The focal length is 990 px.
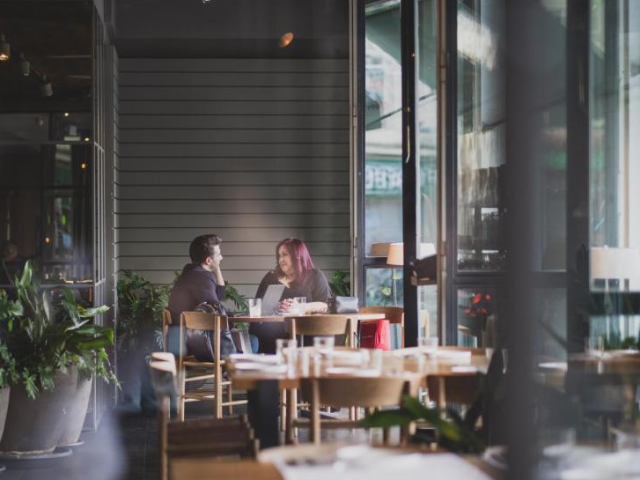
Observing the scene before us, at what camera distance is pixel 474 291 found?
586 cm

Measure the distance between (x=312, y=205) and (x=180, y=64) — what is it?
2.06 meters

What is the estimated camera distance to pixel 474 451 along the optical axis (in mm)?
3200

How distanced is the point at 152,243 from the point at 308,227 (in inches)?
65.9

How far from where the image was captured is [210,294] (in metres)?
8.22

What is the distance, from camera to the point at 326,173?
35.2ft

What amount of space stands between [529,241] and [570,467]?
28.8 inches

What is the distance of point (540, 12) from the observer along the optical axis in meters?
2.28

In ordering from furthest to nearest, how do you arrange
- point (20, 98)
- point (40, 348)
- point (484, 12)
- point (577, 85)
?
point (20, 98), point (40, 348), point (484, 12), point (577, 85)

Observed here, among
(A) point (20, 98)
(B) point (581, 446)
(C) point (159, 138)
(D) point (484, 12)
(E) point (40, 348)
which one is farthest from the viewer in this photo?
(C) point (159, 138)

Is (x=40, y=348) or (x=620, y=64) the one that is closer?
(x=620, y=64)

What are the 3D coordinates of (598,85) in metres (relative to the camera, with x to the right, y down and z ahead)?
(1.33, -0.74, 4.75)

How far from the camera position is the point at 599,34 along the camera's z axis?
486 centimetres

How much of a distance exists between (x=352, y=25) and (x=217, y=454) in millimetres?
5940

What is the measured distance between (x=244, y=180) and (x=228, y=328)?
302cm

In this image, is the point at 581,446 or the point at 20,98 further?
the point at 20,98

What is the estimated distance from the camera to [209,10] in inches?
392

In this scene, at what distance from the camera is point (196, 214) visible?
422 inches

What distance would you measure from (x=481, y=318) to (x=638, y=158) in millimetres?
1507

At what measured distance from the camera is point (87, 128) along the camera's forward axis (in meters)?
8.52

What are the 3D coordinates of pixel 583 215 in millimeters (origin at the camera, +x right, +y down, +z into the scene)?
(1261, -118, 4747)

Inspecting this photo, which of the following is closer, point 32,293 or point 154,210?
point 32,293

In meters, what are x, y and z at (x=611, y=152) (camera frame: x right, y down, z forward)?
(1.39, -0.42, 4.74)
